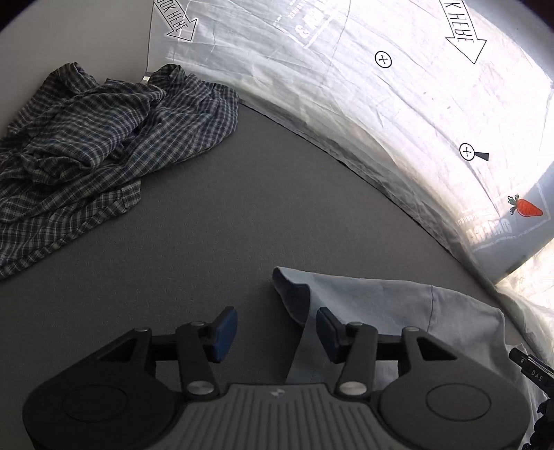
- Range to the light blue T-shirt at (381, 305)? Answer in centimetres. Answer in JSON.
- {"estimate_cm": 26}
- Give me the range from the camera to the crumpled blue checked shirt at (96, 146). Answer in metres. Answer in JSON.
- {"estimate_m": 0.18}
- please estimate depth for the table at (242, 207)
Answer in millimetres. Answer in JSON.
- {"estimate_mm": 281}
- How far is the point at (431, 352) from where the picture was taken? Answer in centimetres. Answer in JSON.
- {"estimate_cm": 8}
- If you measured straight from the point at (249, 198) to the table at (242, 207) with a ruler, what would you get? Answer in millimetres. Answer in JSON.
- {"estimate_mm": 19}
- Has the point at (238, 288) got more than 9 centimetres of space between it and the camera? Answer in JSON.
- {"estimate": true}
